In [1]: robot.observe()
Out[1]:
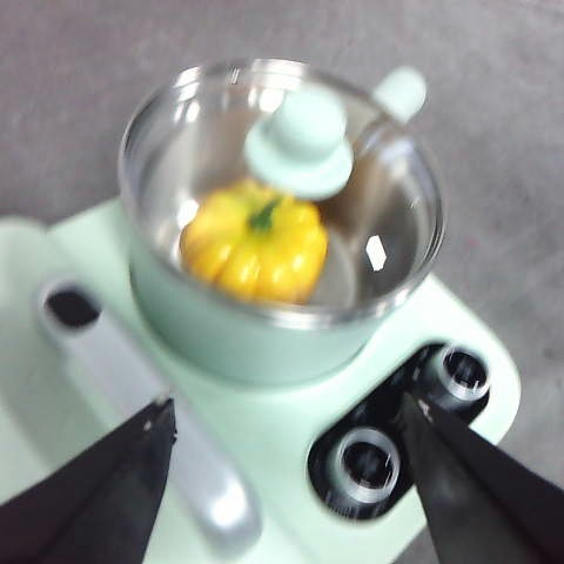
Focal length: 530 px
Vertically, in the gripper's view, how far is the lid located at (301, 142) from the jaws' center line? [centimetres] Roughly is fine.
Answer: up: 5cm
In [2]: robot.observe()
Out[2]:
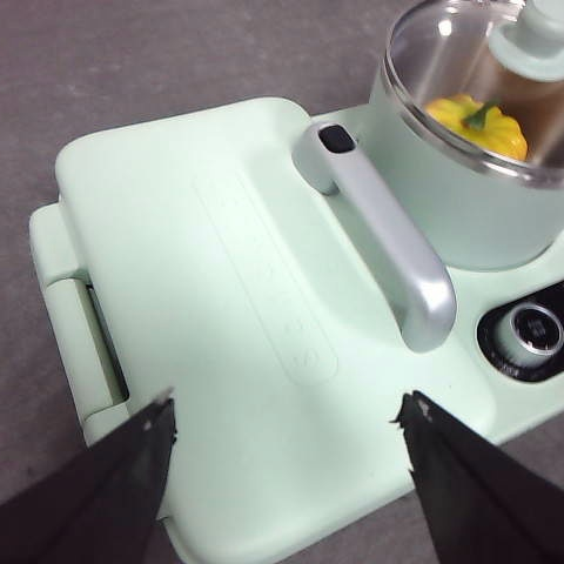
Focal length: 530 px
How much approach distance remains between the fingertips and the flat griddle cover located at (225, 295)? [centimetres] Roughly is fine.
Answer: 15cm
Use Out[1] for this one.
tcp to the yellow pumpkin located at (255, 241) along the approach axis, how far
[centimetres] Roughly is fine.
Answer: 16cm
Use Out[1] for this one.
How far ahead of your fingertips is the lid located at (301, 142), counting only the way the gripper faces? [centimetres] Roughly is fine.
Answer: 12cm
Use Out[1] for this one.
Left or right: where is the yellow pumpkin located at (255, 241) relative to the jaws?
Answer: left
